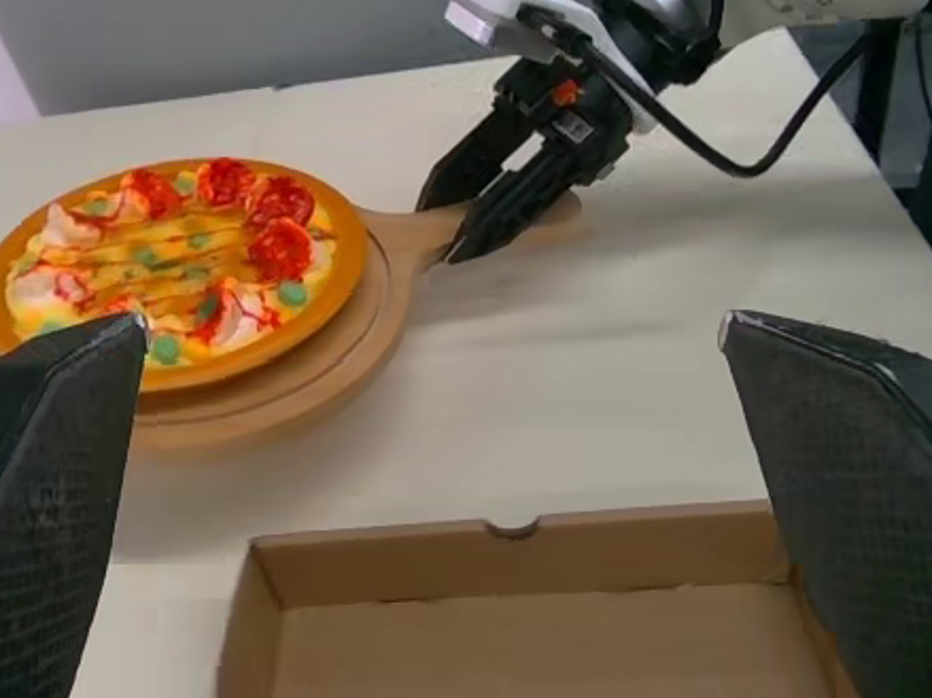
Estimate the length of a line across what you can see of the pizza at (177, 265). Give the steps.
Actual span ≈ 14.2 cm
Opposite edges: (5, 283), (337, 249)
Span in pixels = √((337 - 5)² + (283 - 249)²) = 334 px
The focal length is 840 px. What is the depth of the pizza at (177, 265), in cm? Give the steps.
Distance from the camera = focal length × actual span / span in pixels = 840 × 14.2 / 334 = 35.7 cm
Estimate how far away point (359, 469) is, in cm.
35.4
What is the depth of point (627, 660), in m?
0.262
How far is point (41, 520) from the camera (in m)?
0.069
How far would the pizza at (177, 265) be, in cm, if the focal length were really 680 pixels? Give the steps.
Distance from the camera = focal length × actual span / span in pixels = 680 × 14.2 / 334 = 28.9 cm
